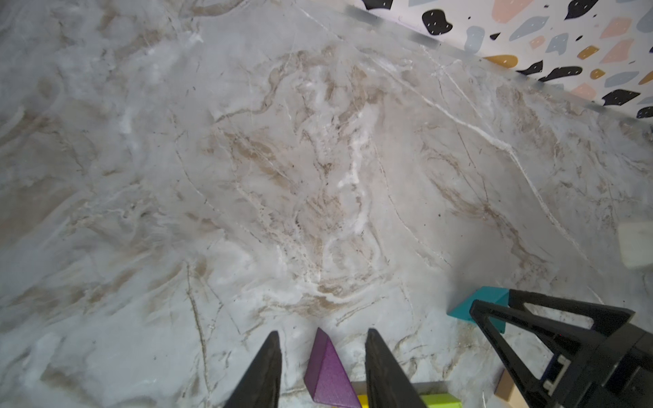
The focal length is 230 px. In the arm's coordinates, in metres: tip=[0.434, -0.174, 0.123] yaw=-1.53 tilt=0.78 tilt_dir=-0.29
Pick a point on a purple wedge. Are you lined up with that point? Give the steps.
Purple wedge: at (328, 374)
Going straight down, the gripper lands at: (285, 308)
Error right in the picture ≈ 0.028 m
Error up in the picture ≈ -0.039 m
Picture right, in the arm's axes = (cos(yaw), sin(yaw)) = (cos(-1.53), sin(-1.53)) = (0.041, -0.999)
Picture up, in the arm's axes = (-sin(yaw), cos(yaw)) = (0.999, 0.041)
Move = error right × picture right + error up × picture up = 0.028 × (0.041, -0.999) + (-0.039) × (0.999, 0.041) = (-0.038, -0.030) m
New position = tip + move = (0.434, -0.174) + (-0.038, -0.030) = (0.396, -0.204) m
Distance to move = √((-0.038)² + (-0.030)²) = 0.048 m
Lined up (within 0.02 m)? 0.048 ≥ 0.02, so no
